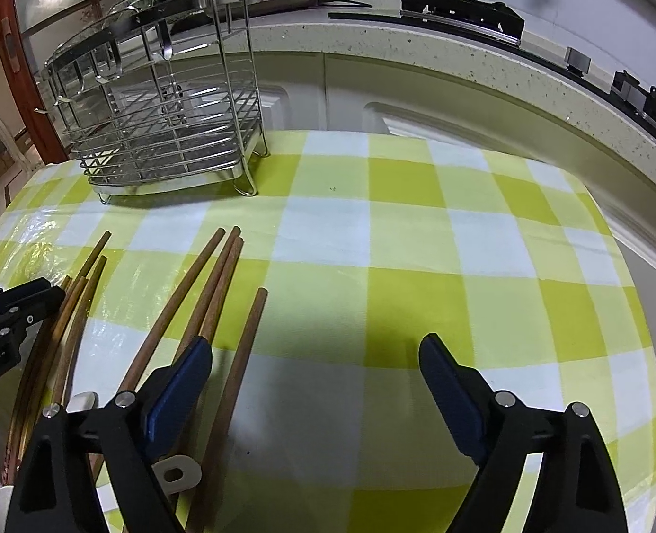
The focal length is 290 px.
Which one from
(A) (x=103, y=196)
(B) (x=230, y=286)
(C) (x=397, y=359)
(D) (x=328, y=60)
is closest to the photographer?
(C) (x=397, y=359)

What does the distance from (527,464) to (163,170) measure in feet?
0.93

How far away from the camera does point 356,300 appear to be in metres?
0.15

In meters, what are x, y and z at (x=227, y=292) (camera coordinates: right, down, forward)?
(-0.055, 0.015, 0.154)

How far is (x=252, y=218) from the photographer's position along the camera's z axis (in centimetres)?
18.9

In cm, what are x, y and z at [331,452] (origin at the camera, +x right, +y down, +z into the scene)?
(0.2, 7.9, 10.6)

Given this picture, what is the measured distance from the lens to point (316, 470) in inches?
3.96

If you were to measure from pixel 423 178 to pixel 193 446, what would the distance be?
23.0cm

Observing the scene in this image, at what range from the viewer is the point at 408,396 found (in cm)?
12.0

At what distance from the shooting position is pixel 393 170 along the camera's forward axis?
0.721ft

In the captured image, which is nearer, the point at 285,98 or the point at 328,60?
the point at 328,60

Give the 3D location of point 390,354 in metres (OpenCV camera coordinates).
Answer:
(0.030, 0.042, 0.133)

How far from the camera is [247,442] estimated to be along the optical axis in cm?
10.8

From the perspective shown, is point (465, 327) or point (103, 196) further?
point (103, 196)

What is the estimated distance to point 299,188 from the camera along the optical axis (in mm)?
207

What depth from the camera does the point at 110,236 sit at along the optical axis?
7.25 inches

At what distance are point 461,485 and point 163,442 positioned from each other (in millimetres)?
119

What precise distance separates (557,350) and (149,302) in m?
0.24

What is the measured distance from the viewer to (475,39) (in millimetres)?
231

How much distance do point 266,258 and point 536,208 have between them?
0.720 feet

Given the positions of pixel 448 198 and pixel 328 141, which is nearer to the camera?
pixel 448 198

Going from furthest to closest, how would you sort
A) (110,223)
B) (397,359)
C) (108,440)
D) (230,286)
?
(110,223), (230,286), (397,359), (108,440)

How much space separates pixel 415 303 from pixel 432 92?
0.859 feet
